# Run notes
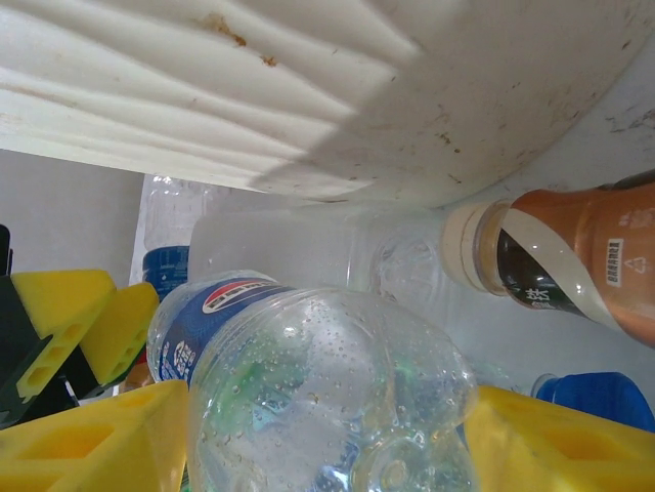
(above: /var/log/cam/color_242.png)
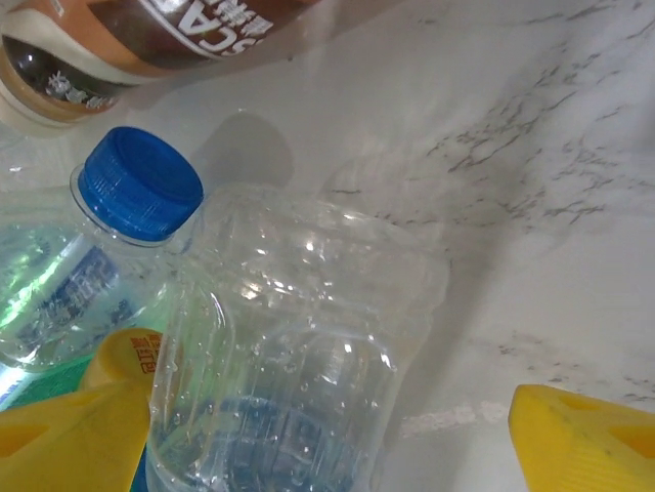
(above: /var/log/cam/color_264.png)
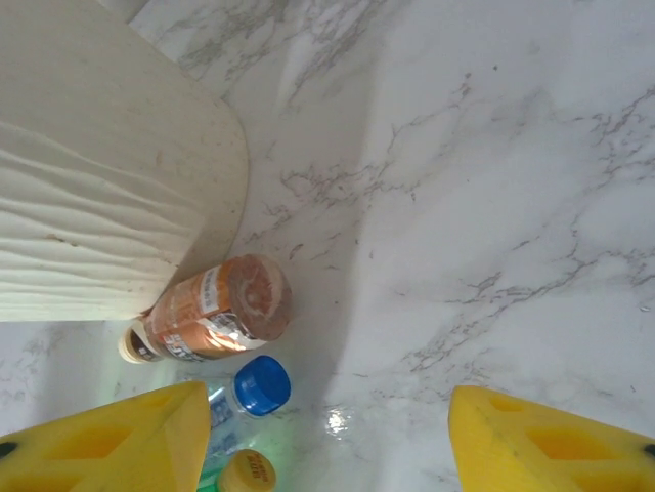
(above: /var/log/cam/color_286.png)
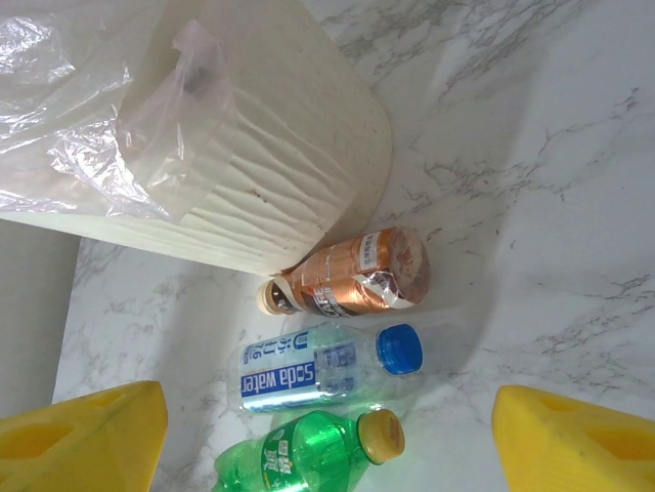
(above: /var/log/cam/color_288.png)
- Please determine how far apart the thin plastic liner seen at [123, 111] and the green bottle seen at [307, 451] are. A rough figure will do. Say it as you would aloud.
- two hundred twenty-eight millimetres
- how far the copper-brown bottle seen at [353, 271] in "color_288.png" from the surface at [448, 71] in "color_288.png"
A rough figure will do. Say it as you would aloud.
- two hundred seven millimetres
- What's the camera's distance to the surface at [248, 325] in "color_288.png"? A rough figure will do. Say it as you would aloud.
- four hundred eighteen millimetres
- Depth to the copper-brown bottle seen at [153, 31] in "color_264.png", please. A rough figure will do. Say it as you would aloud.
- one hundred three millimetres
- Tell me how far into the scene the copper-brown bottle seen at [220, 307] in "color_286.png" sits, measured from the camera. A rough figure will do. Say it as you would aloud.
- two hundred twenty-seven millimetres
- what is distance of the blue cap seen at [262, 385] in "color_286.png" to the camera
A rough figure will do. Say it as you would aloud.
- two hundred thirty-three millimetres
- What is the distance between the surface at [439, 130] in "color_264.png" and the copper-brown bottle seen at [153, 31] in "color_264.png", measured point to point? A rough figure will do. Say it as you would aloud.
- eighty-two millimetres
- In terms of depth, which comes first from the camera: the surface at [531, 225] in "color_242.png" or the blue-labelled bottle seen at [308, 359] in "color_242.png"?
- the blue-labelled bottle seen at [308, 359] in "color_242.png"
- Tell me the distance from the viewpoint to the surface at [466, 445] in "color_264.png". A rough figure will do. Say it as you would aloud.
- one hundred twenty-four millimetres
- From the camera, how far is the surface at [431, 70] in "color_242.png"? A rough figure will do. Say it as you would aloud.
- one hundred millimetres
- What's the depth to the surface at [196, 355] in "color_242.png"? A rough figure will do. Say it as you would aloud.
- one hundred millimetres
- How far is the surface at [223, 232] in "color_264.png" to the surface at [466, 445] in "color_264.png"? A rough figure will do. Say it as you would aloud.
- one hundred six millimetres
